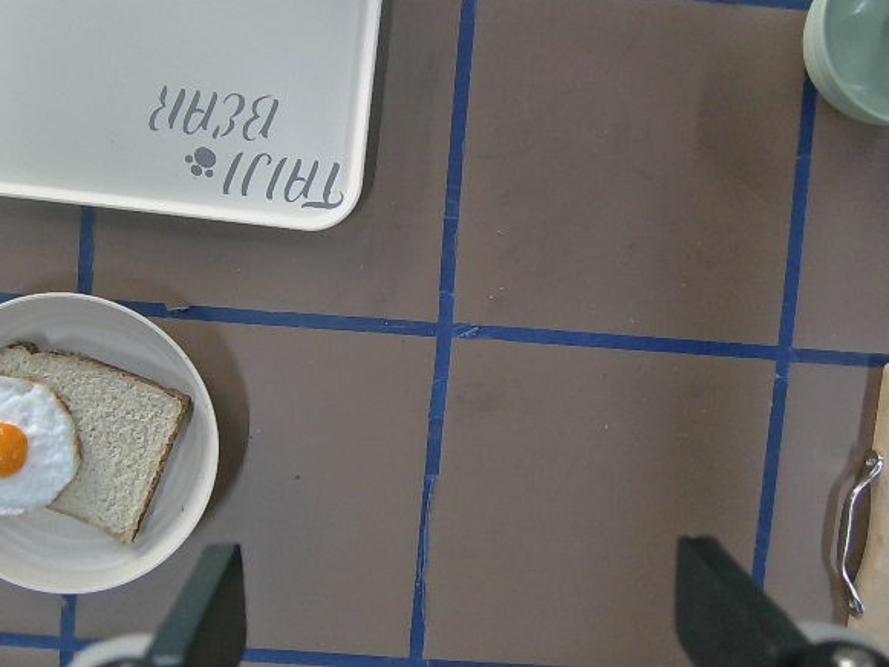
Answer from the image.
Q: With the camera turning leftward, would whatever is at the centre of the current view leave the shot later or earlier than the tray at pixel [135, 71]?
A: earlier
Q: Which side of the image centre has room free of the tray at pixel [135, 71], left or right?
A: right
